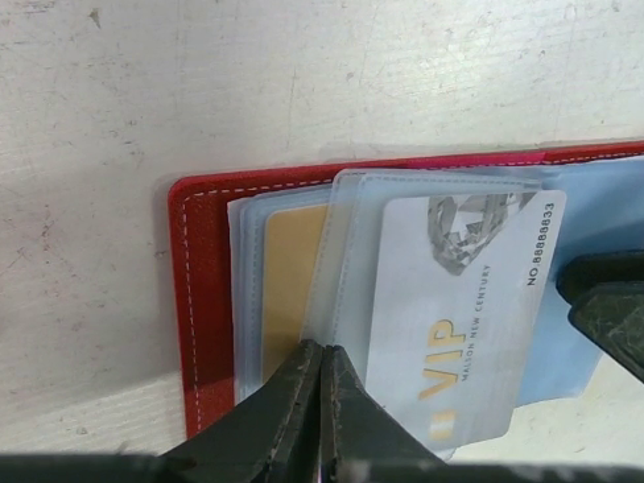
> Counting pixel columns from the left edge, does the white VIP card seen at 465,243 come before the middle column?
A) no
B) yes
A
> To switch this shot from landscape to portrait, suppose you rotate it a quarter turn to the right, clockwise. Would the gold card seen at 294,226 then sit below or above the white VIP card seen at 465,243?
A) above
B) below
A
